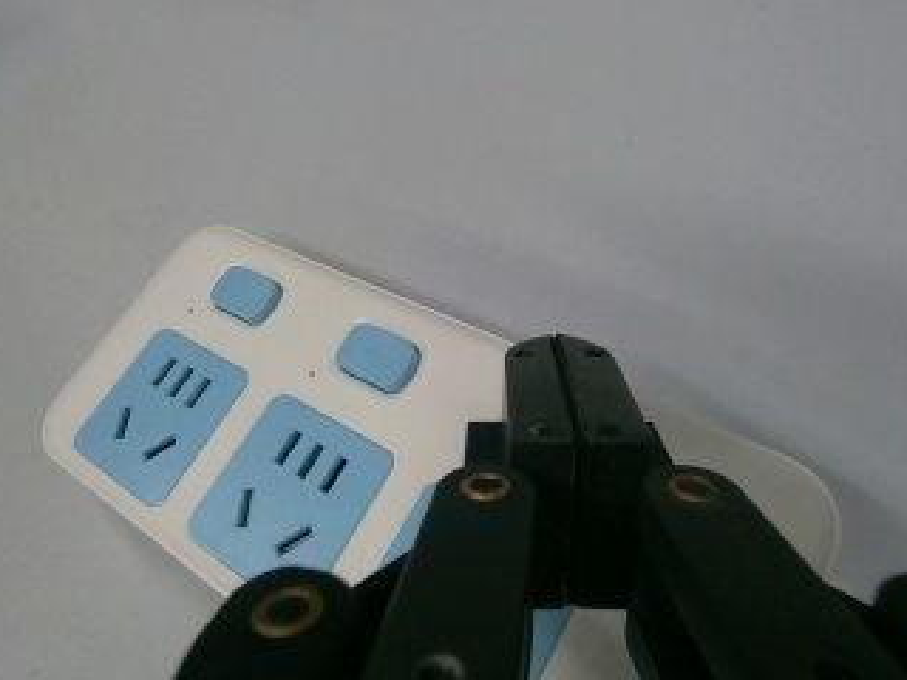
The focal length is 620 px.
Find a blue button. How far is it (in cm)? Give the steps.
Pixel: (378, 355)
Edges: (365, 384), (390, 333)
Apparent size = √((390 − 365)² + (384 − 333)²) = 57 px
Real size ≈ 1.2 cm
Distance from the camera = focal length × real size / apparent size = 620 × 1.2 / 57 = 13.1 cm
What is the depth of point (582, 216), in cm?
17.1
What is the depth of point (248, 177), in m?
0.213
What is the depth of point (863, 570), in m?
0.120
